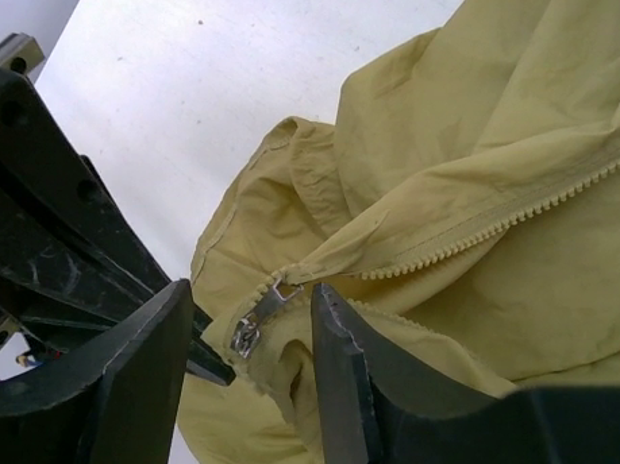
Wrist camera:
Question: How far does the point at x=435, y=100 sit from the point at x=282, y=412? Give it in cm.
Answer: About 19.3 centimeters

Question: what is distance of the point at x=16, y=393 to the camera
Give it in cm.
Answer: About 6.8 centimeters

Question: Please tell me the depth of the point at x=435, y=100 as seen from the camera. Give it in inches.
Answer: About 11.4 inches

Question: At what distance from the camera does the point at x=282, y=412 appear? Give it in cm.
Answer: About 16.5 centimeters

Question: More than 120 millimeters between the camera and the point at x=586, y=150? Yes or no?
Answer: Yes

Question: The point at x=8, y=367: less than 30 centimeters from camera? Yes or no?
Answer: No

